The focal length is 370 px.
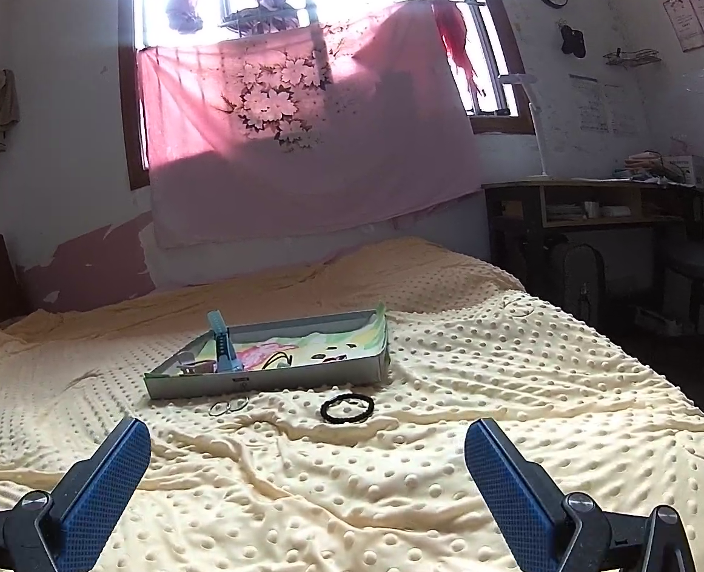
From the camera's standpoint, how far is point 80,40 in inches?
46.70

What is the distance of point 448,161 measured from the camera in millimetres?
1377

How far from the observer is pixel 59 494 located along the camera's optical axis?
0.055 meters

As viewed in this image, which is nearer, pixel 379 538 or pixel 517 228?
pixel 379 538

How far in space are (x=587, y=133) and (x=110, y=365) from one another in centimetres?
200.1

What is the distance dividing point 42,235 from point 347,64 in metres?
1.644

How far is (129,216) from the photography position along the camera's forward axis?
4.598 feet

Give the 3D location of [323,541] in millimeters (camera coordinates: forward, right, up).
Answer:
(215, -15, -176)

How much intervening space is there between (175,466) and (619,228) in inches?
60.57

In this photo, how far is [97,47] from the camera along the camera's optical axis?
121.0 cm

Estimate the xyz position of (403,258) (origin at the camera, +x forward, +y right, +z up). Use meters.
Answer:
(1.116, 0.156, 0.084)

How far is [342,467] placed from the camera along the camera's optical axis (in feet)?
0.959

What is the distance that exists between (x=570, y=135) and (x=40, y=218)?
8.408ft

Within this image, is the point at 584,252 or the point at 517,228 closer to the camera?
the point at 584,252

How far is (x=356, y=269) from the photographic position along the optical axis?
1.189 m

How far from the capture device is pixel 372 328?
2.108 feet

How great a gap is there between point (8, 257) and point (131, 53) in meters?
1.218

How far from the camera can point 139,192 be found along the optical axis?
1.382 m

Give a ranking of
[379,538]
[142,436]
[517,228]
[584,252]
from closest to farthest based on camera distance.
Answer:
[142,436] < [379,538] < [584,252] < [517,228]

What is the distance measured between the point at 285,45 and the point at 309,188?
0.650m

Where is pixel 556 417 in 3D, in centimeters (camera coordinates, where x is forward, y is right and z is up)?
(30.2, 19.9, -11.8)

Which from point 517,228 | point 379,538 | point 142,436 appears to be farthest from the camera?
point 517,228

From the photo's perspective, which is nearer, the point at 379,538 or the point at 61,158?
the point at 379,538
